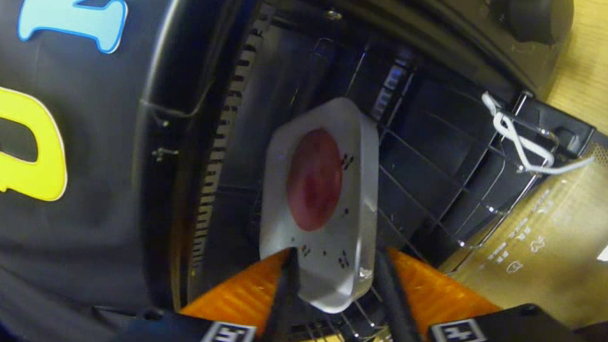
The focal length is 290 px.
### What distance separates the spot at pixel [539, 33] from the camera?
I'd say 2.6 inches.

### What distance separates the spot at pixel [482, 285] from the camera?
I'd say 6.2 inches.

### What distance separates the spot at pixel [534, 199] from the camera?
I'd say 5.3 inches.

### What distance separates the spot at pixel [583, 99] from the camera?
I'd say 4.1 inches.

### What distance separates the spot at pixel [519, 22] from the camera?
I'd say 2.7 inches.

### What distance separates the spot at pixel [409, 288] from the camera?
I'd say 4.0 inches.

